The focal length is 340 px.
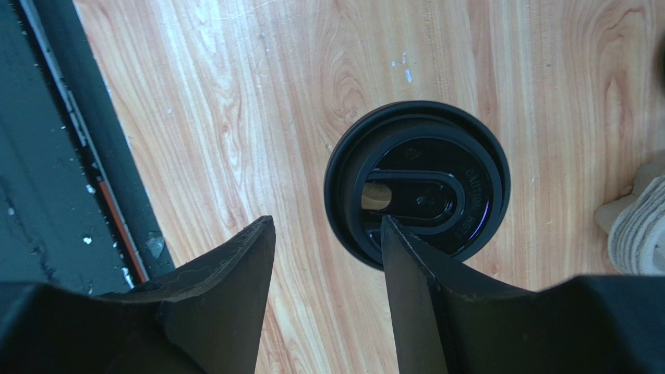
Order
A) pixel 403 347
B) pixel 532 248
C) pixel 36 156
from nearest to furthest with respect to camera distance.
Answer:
pixel 403 347 → pixel 36 156 → pixel 532 248

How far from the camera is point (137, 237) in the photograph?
0.28 meters

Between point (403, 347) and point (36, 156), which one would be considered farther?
point (36, 156)

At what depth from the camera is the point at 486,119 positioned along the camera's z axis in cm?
25.0

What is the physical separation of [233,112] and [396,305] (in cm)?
18.6

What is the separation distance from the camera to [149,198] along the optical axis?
0.26 meters

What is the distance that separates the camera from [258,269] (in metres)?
0.12

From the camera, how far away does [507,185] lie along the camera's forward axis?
6.12 inches

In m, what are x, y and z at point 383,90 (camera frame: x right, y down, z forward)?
(0.037, -0.069, 0.242)

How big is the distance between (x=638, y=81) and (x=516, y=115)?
3.51 inches

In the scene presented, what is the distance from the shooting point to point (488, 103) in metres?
0.25

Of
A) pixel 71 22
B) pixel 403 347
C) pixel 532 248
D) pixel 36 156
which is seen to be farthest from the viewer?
pixel 532 248

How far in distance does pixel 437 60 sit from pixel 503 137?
0.08m

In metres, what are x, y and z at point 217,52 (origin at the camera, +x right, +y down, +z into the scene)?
(-0.080, -0.093, 0.231)

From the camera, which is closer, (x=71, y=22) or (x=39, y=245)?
(x=71, y=22)

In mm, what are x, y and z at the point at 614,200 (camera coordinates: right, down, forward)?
(227, 11, 271)

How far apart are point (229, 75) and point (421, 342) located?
0.21 meters

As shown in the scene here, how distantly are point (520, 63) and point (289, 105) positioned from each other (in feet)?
0.55

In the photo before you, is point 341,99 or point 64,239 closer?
point 341,99

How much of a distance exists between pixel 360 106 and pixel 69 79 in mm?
211

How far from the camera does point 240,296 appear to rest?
93 millimetres

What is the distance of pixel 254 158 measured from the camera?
0.831ft

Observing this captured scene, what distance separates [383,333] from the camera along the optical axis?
0.990 ft
